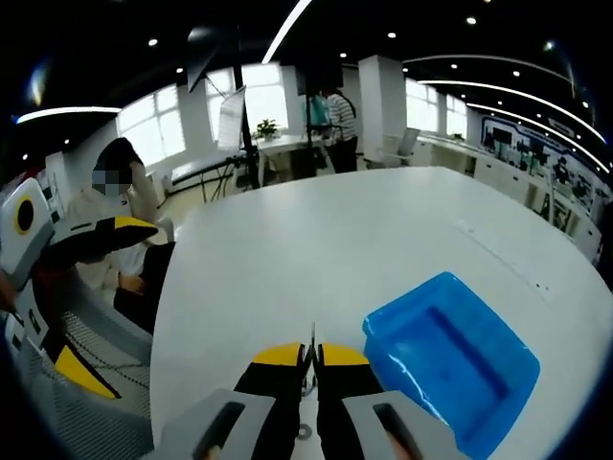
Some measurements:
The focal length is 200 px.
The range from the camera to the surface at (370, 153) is 382 centimetres.
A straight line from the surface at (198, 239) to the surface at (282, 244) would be 19 centimetres long.
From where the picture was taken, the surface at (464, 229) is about 35 centimetres away.
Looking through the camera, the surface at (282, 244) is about 35 centimetres away.
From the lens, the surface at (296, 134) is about 396 centimetres away.
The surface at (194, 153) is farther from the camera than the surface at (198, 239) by 308 centimetres.
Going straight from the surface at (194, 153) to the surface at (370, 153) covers 370 centimetres.
